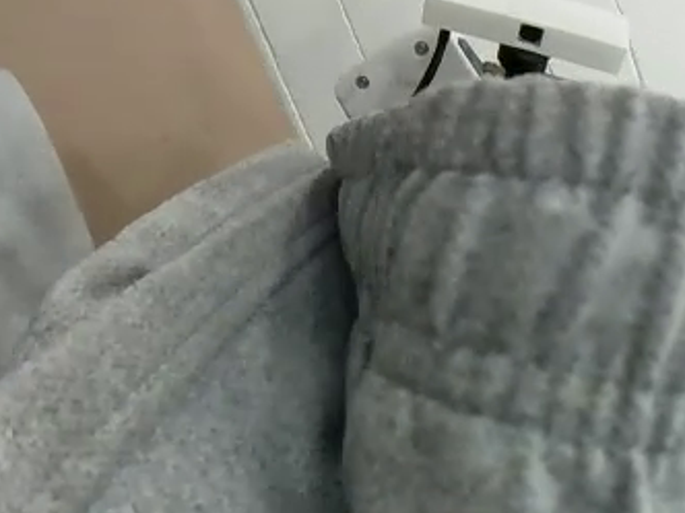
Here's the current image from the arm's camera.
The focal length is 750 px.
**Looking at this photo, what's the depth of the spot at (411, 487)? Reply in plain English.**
In camera coordinates, the spot at (411, 487) has a depth of 84 mm.

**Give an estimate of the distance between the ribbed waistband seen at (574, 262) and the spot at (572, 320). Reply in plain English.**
Measured in 3D, the distance from the ribbed waistband seen at (574, 262) to the spot at (572, 320) is 6 mm.

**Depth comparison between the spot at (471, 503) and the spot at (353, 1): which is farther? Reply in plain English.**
Of the two, the spot at (471, 503) and the spot at (353, 1), the farther is the spot at (353, 1).

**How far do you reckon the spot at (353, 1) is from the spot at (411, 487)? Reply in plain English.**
Taking depth into account, the spot at (353, 1) and the spot at (411, 487) are 1652 mm apart.

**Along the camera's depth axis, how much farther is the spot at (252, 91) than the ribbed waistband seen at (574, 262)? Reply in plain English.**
Behind the ribbed waistband seen at (574, 262), at a greater camera distance, sits the spot at (252, 91), by 589 mm.

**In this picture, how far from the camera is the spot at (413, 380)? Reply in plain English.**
The spot at (413, 380) has a depth from the camera of 88 mm.

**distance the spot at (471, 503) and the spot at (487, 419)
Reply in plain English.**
Measured in 3D, the distance from the spot at (471, 503) to the spot at (487, 419) is 10 mm.

